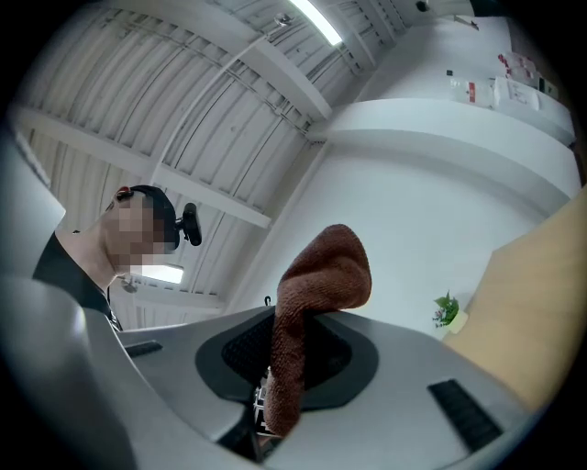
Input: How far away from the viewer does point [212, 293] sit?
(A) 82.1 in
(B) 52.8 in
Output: A
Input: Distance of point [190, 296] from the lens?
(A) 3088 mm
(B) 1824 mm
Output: B
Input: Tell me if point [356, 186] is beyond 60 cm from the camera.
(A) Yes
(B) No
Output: A
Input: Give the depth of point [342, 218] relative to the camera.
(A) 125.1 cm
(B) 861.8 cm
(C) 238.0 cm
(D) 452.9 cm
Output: A
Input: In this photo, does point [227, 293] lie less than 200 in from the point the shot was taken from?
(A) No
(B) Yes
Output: B
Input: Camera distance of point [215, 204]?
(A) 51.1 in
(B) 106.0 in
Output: A
